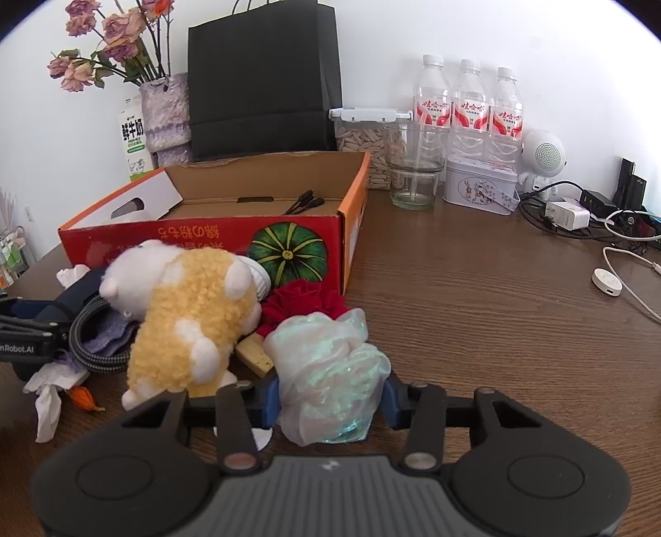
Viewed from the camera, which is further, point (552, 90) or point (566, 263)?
point (552, 90)

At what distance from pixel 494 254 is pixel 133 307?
12.74 inches

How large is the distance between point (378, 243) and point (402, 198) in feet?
0.37

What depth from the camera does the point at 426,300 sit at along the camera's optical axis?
23.2 centimetres

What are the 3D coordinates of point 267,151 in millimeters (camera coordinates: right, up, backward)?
(-104, 238, -448)

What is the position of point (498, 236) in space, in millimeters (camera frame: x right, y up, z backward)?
(197, 74, -320)

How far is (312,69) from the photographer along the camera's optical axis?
346mm

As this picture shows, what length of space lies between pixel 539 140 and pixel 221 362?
52.4 cm

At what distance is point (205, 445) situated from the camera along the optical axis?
0.14 m

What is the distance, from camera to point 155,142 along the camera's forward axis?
460 millimetres

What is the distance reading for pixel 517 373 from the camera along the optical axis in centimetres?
16.8

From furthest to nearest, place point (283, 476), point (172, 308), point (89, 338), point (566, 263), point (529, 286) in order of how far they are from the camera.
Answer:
point (566, 263), point (529, 286), point (89, 338), point (172, 308), point (283, 476)

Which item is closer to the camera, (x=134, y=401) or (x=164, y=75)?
(x=134, y=401)

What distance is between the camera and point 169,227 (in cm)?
21.0

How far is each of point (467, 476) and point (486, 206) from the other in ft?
1.36

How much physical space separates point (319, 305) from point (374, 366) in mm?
75

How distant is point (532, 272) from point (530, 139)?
286 mm

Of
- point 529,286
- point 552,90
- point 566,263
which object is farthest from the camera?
point 552,90

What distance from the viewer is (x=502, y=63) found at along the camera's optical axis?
0.34m

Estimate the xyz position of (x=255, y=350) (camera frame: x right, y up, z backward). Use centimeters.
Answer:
(-4.6, -3.1, -17.9)

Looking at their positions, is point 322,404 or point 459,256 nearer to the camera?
point 322,404

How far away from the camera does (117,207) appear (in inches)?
12.84

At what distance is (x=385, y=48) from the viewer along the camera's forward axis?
1.269ft
